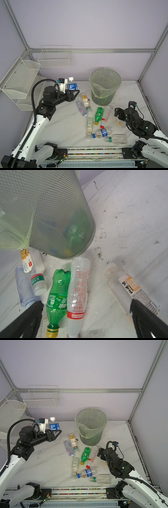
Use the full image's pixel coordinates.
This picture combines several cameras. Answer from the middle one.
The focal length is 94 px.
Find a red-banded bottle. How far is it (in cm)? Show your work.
Position in the image: (78, 289)
Edge pixels: (67, 296), (87, 298)
Apparent size = sqrt((87 - 67)^2 + (298 - 296)^2) = 20 px
Actual size ≈ 5.3 cm
Depth = focal length * actual size / apparent size = 94 * 5.3 / 20 = 24.9 cm
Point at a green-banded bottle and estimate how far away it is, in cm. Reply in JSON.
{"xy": [37, 280], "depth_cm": 32.3}
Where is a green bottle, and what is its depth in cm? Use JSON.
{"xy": [58, 295], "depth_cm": 25.8}
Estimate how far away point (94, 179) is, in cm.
45.7
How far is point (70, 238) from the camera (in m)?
0.264
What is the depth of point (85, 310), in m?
0.266
